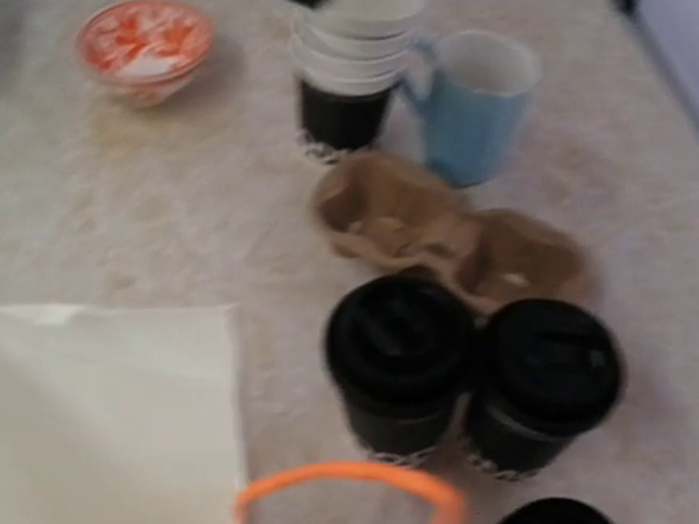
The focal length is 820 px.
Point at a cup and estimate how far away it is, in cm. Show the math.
Location: (398, 334)
Edge pixels: (324, 354), (467, 382)
Size in pixels = √((467 − 324)² + (382 − 354)²) = 146 px
Real size ≈ 7.9 cm
Depth = focal length × real size / size in pixels = 820 × 7.9 / 146 = 44.4 cm
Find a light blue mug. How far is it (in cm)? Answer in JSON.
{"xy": [486, 74], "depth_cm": 66.1}
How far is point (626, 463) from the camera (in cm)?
56.7
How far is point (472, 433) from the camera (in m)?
0.506
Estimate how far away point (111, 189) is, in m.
0.622
